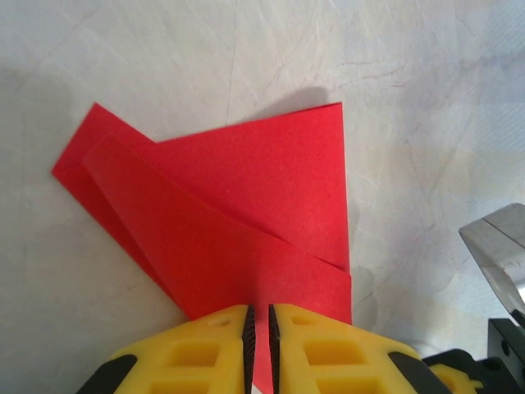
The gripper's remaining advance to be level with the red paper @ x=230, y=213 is 6 millimeters.
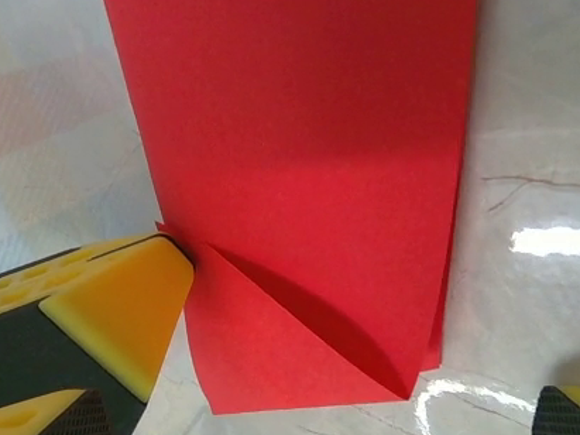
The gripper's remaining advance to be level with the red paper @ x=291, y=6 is 29 millimeters.
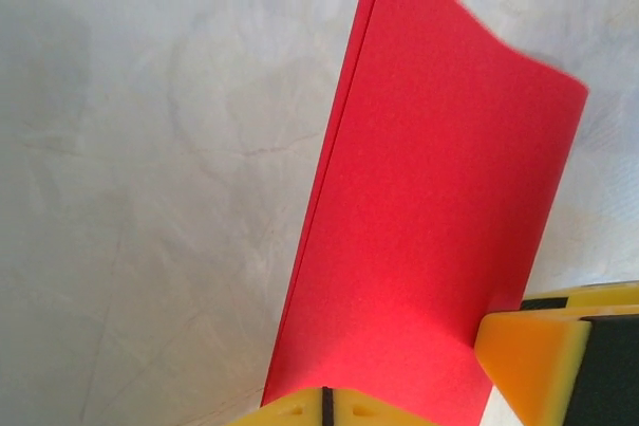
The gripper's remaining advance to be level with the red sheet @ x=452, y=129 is 43 millimeters.
